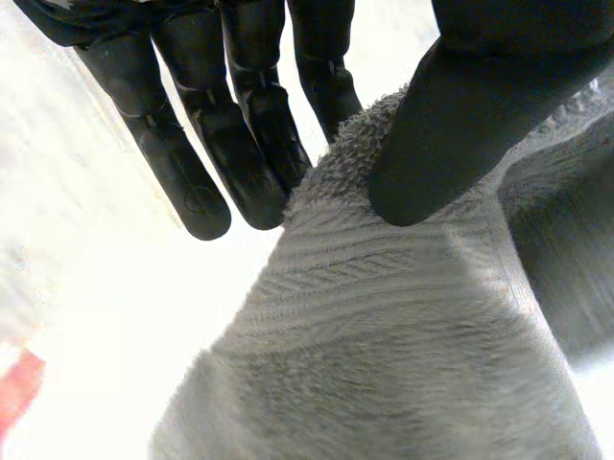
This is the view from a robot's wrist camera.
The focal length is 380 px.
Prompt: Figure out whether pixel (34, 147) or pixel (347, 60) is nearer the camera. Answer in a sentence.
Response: Pixel (34, 147) is in front.

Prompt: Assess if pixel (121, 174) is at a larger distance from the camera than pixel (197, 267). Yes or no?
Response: yes

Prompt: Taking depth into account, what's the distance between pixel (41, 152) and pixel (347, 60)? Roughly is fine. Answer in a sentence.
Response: My estimate is 563mm.

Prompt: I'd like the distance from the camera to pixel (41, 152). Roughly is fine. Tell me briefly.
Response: Roughly 501mm from the viewpoint.

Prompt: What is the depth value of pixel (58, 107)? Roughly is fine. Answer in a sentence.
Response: I'd say 507mm.

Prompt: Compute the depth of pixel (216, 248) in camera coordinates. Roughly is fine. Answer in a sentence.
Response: Pixel (216, 248) sits about 490mm away.

